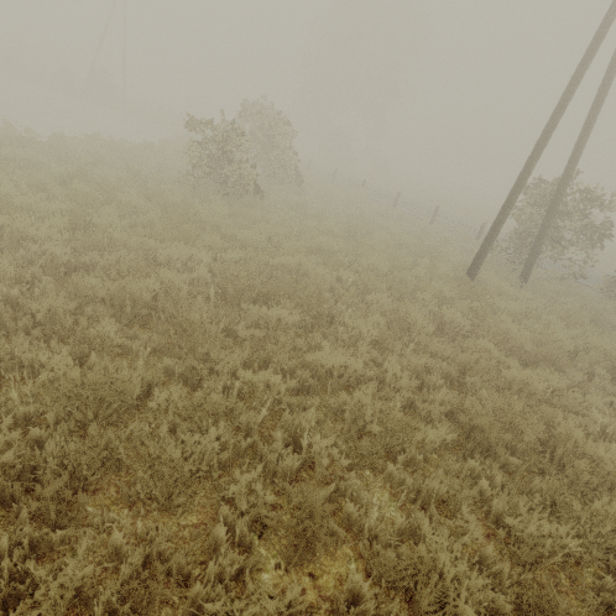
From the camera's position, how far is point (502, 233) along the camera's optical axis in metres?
23.8

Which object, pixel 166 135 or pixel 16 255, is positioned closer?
pixel 16 255

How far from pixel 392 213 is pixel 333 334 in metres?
13.1

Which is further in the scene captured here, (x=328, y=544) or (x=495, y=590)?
(x=495, y=590)

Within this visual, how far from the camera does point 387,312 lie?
23.6ft

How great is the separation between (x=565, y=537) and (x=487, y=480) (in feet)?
2.93

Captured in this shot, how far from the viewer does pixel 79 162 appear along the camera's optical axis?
1136cm

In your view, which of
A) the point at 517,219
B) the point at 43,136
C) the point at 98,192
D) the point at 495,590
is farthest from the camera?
the point at 43,136

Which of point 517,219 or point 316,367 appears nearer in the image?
point 316,367

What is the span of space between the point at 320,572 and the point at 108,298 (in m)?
3.96

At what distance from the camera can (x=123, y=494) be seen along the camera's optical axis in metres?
3.17

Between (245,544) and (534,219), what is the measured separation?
13977mm

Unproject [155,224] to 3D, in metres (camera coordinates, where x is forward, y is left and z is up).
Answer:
(8.30, 3.26, 1.79)

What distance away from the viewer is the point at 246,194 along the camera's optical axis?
12.7 m

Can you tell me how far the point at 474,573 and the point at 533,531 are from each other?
83 cm

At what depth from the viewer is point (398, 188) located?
33573mm

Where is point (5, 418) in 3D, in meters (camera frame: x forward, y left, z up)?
(3.14, 2.45, -0.89)

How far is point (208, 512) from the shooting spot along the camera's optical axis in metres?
3.34

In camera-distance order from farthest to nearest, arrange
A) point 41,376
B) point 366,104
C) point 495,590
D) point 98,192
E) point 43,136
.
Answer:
point 366,104 > point 43,136 > point 98,192 > point 41,376 > point 495,590

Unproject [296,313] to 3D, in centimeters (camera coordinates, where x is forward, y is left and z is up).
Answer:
(585, 18, -7)

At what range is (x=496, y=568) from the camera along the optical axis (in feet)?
10.8

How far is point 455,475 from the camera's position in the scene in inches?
180
